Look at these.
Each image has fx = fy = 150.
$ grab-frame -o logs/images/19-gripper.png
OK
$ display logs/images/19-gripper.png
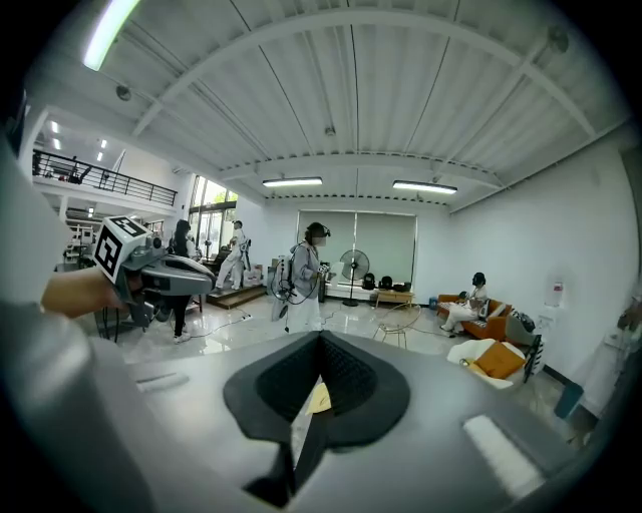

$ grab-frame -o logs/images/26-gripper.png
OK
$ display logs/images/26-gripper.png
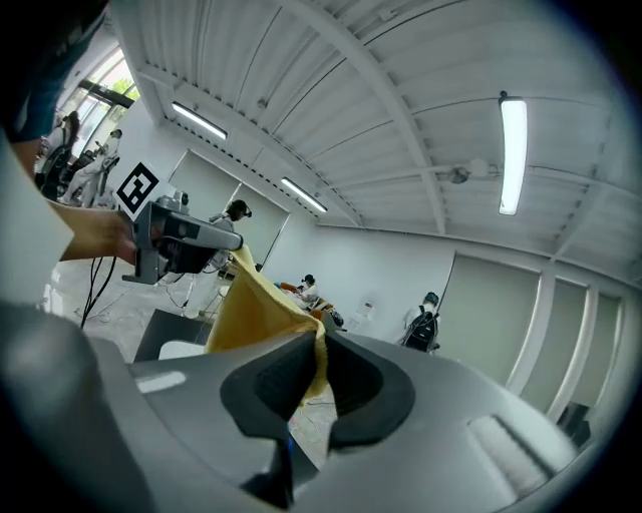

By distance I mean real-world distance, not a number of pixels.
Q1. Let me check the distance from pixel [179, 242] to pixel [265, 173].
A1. Approximately 4.27 m.

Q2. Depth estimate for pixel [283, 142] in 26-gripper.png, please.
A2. Approximately 2.18 m.

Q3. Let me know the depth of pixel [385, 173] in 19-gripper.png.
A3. Approximately 2.69 m.

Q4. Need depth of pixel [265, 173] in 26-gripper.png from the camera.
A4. Approximately 3.63 m.

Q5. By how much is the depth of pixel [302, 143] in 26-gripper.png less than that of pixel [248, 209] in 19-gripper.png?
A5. 2.96 m.

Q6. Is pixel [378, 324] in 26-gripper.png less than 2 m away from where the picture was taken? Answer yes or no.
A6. No.

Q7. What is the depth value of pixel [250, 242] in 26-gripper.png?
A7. Approximately 4.50 m.

